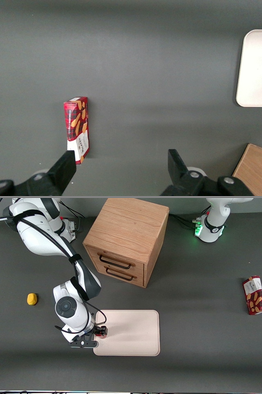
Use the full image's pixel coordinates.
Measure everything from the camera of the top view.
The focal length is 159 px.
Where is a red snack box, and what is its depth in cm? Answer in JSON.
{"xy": [77, 123], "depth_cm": 48.4}
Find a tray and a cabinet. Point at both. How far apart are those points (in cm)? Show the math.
Tray: at (249, 69), depth ~ 54.3 cm
Cabinet: at (249, 169), depth ~ 54.2 cm
Difference across the image ~ 34.3 cm
Depth difference = 54.3 - 54.2 = 0.1 cm
Total distance = sqrt(difference across the image**2 + depth difference**2) = sqrt(34.3**2 + 0.1**2) = 34.3 cm
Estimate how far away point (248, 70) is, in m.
0.543
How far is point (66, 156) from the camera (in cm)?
12.6
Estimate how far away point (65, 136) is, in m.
0.571
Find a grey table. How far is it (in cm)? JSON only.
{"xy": [155, 73], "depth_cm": 54.1}
